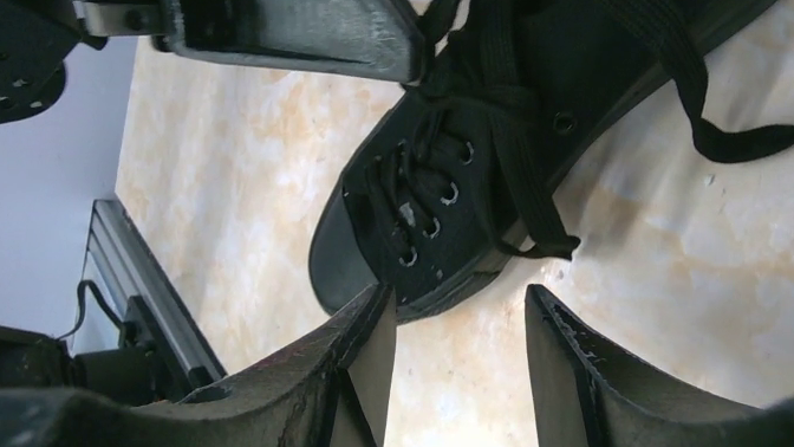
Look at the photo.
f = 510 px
is the shoe near (565, 49) more right than the gripper fingers
Answer yes or no. -> Yes
How far does the TCP still need to travel forward to reach the level of the shoe near (565, 49) (cm)? -> 6.5
